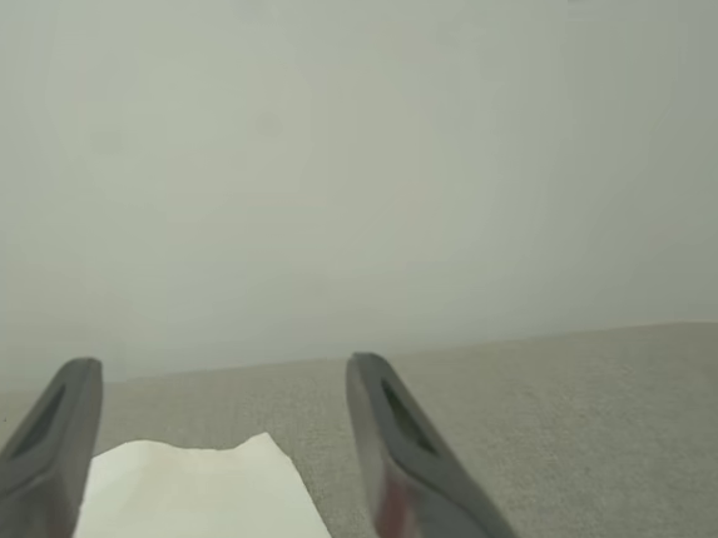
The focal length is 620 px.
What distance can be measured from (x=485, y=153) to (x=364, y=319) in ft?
0.555

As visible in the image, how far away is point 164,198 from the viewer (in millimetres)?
502

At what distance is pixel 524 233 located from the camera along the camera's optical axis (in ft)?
1.825

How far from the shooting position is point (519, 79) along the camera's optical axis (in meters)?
0.513

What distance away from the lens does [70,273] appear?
1.677 ft

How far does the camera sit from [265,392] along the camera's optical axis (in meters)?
0.371

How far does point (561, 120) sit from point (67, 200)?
403mm

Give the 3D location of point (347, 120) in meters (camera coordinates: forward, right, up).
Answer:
(0.503, -0.010, 0.115)

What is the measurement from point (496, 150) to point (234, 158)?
20.9 centimetres

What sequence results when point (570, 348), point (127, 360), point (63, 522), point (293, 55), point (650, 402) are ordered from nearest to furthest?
point (63, 522) → point (650, 402) → point (570, 348) → point (293, 55) → point (127, 360)

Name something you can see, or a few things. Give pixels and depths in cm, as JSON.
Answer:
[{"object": "sleeve", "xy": [196, 524], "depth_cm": 25.7}]

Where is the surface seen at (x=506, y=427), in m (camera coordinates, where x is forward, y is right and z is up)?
(0.332, 0.078, -0.084)

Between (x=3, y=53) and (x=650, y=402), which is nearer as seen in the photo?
(x=650, y=402)

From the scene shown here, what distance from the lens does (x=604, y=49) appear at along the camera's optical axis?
51.4 centimetres

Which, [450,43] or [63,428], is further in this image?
[450,43]

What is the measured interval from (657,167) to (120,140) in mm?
433

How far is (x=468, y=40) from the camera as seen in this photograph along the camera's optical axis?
19.60 inches

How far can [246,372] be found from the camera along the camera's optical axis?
39.8cm
